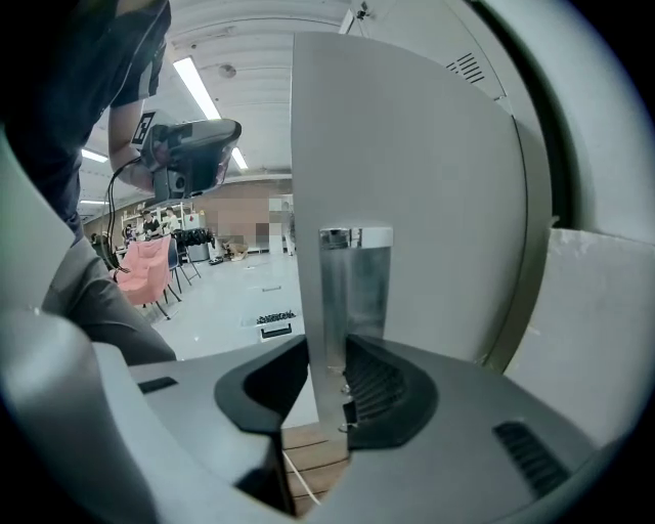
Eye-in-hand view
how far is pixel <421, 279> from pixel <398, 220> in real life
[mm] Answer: 47
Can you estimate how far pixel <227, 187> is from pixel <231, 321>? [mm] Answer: 4208
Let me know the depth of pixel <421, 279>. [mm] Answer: 104
